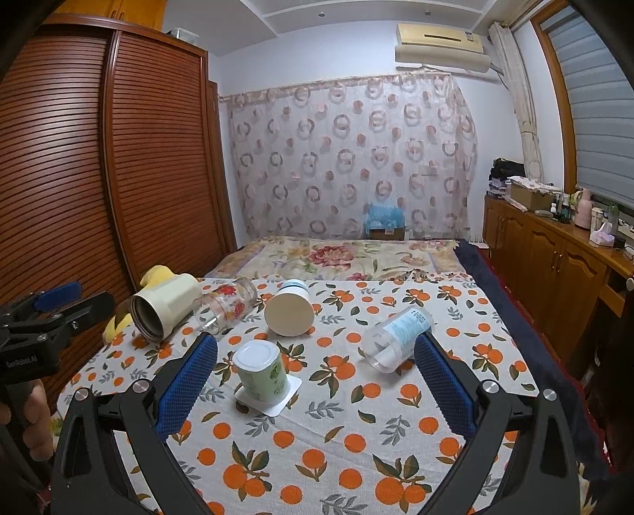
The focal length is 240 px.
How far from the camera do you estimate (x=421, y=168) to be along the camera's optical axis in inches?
73.33

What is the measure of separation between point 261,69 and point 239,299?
2490mm

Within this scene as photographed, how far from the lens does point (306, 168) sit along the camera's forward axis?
210.8 cm

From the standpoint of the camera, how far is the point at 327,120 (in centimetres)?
189.1

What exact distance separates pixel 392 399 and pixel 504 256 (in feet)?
6.293

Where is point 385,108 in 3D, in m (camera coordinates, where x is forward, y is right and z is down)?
(1.730, 0.604, -1.372)

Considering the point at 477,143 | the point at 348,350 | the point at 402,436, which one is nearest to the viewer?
the point at 402,436

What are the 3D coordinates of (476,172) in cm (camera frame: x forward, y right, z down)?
(173.7, 145.5, -85.7)

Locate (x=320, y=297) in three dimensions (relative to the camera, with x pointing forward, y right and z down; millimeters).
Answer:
(439, 9, 55)

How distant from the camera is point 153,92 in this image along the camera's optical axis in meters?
0.742

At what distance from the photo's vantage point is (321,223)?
7.487 feet

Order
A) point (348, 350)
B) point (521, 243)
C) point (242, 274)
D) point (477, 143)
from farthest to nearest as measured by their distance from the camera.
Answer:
point (477, 143), point (521, 243), point (242, 274), point (348, 350)

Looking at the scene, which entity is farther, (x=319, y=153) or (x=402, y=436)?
(x=319, y=153)

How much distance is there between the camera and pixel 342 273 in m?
1.162

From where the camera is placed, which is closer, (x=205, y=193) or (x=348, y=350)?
(x=348, y=350)

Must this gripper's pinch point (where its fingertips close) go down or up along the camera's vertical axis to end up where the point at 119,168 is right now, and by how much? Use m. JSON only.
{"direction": "up", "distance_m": 0.435}

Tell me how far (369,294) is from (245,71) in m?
2.601

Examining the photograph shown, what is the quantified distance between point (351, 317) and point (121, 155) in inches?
41.22

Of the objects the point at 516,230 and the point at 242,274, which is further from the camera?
the point at 516,230

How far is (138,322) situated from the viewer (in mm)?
341

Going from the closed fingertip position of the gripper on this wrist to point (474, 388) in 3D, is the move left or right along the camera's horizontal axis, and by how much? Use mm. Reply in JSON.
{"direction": "right", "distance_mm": 54}

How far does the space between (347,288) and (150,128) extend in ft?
3.676

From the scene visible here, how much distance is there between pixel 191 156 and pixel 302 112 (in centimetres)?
123.9

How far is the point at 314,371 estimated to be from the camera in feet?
0.917

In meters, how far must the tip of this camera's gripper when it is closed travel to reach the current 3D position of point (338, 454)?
0.143

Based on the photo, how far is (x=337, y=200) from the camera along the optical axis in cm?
217.0

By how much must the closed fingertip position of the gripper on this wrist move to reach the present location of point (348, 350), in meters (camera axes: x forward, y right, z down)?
(0.178, 0.042, 0.073)
